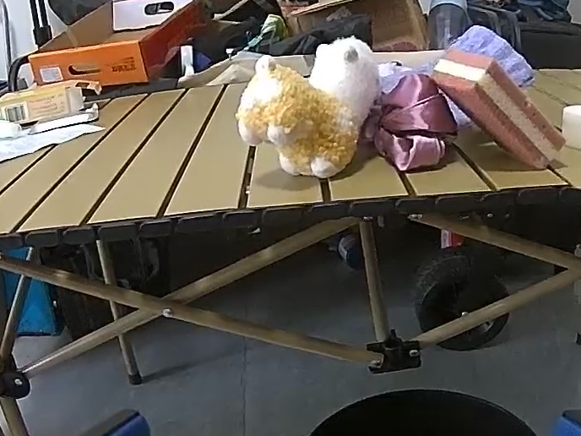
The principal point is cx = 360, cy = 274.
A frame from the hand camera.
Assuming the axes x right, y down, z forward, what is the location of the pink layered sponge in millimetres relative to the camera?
(108, -112, 452)
